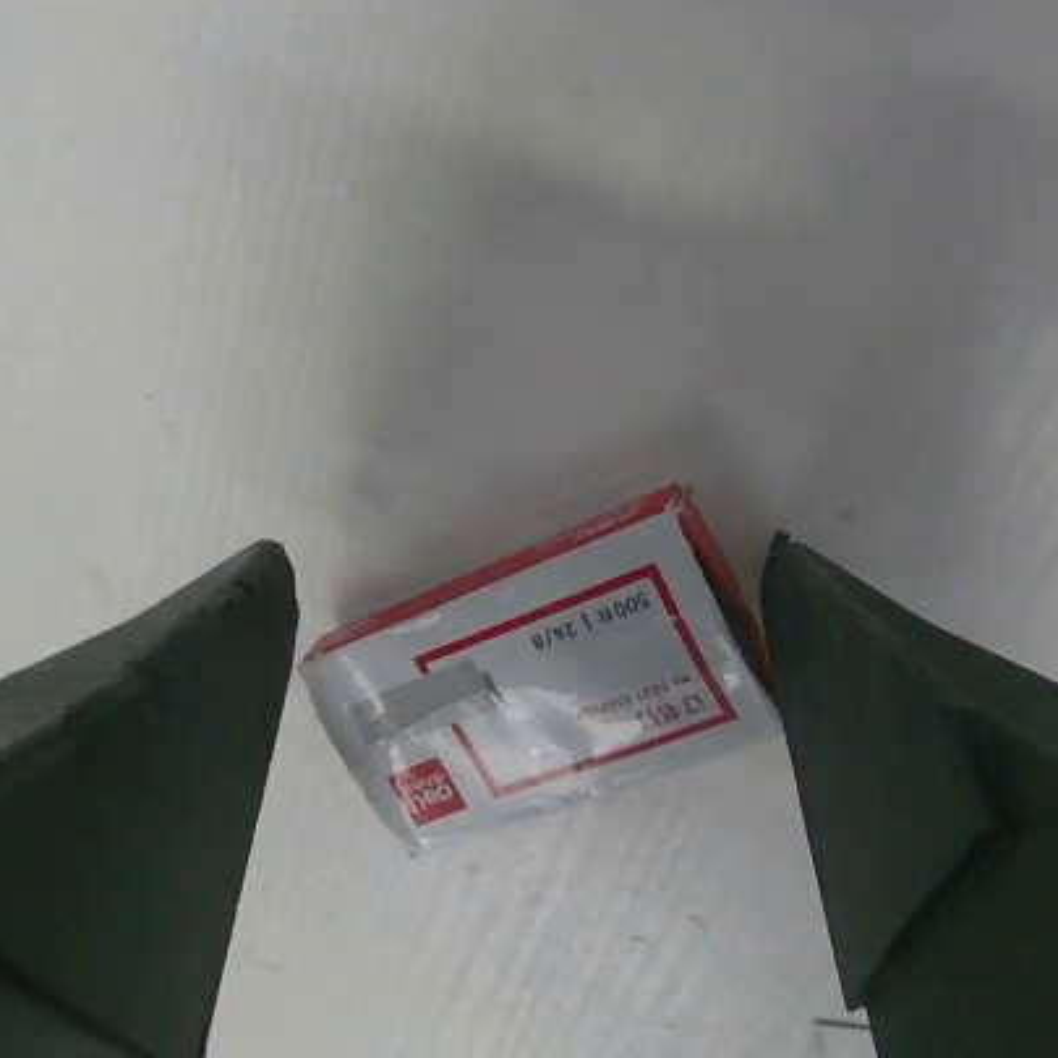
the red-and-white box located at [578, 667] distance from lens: 14.7 cm
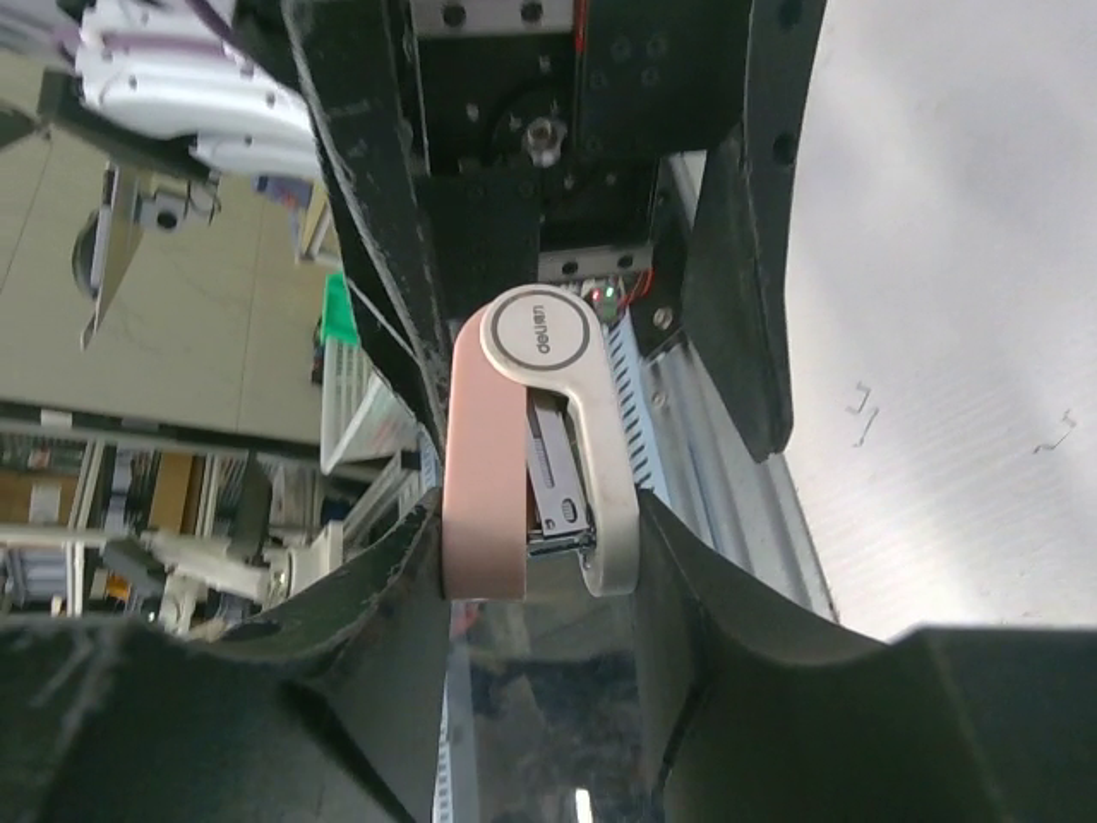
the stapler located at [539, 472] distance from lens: 13.0 cm
